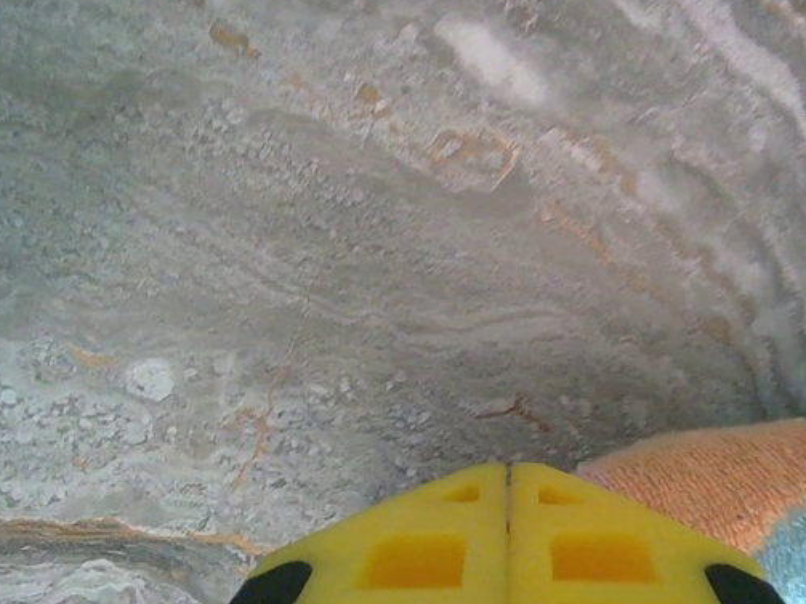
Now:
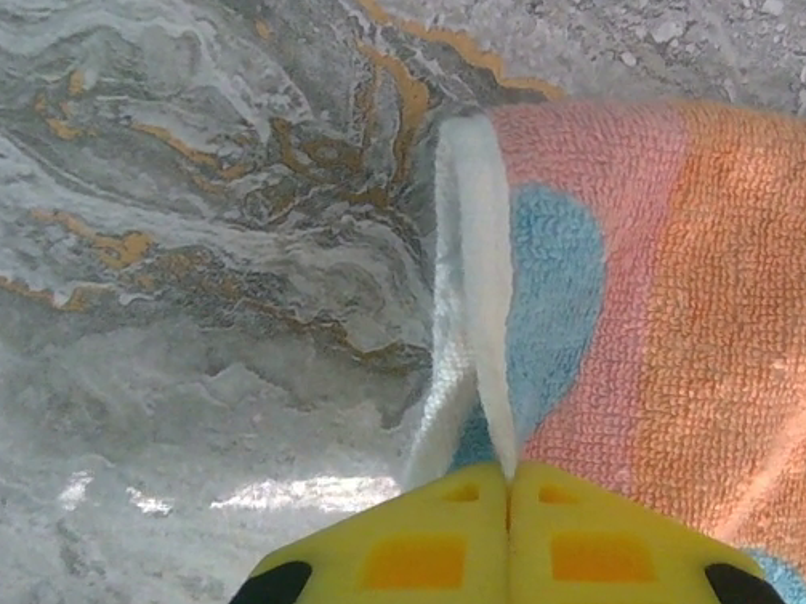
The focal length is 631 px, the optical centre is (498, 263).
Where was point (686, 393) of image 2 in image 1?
out of view
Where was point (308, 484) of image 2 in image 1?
out of view
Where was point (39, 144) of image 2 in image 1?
out of view
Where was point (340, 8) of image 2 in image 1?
[225, 551]
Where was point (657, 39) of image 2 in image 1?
hidden
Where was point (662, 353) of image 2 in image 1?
out of view
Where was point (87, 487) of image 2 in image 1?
out of view
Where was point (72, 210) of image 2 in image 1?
out of view
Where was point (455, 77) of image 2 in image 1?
hidden
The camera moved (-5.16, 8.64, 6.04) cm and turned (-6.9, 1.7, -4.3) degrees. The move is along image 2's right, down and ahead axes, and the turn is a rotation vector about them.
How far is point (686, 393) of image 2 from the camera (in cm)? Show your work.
Same point in image 1: out of view, so can't triangulate
Depth ~ 10.6 cm
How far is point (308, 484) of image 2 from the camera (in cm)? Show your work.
Same point in image 1: out of view, so can't triangulate
Depth ~ 11.1 cm
